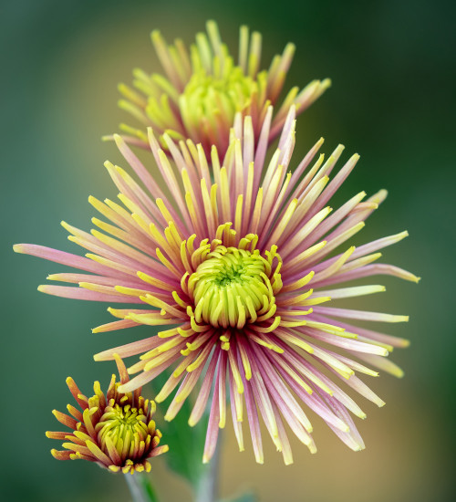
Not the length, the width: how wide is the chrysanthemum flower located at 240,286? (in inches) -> It measures about 3.0 in.
